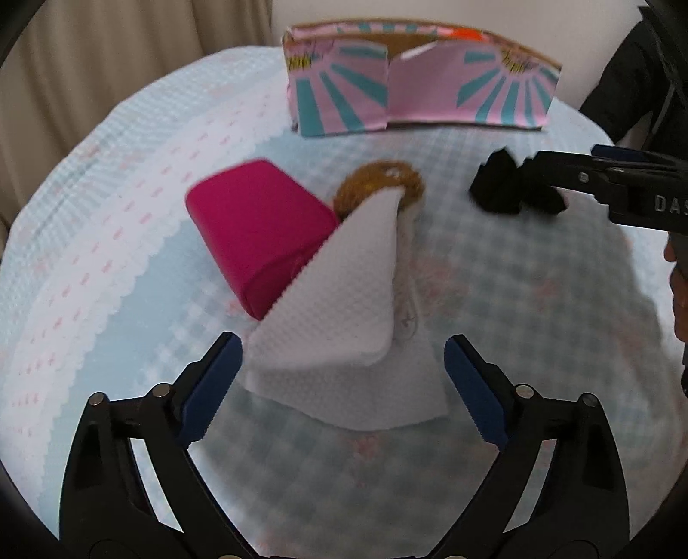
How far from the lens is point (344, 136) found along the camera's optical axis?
242 millimetres

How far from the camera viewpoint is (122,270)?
171 mm

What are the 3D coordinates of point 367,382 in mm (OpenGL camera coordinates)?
(12, -55, -120)

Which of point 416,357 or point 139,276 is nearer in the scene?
point 416,357

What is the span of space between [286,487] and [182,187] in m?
0.262

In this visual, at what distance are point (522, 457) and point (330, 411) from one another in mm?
92

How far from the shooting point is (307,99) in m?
0.212

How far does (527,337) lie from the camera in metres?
0.124

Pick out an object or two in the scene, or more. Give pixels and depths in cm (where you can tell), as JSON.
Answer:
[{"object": "magenta block", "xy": [258, 228], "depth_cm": 13.6}, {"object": "dark garment", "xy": [637, 95]}, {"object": "folded white cloth", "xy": [340, 310], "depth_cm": 10.6}]

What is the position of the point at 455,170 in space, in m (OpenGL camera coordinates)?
(0.096, 0.085, -0.205)

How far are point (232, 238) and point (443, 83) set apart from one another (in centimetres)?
24.0

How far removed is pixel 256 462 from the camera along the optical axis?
10.1cm

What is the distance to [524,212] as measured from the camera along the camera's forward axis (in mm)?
174

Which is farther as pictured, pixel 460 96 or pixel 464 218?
pixel 460 96

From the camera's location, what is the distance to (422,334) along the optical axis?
130 mm

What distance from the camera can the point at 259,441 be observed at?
107 mm

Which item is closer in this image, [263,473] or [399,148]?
[263,473]

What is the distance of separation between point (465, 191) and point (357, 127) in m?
0.127
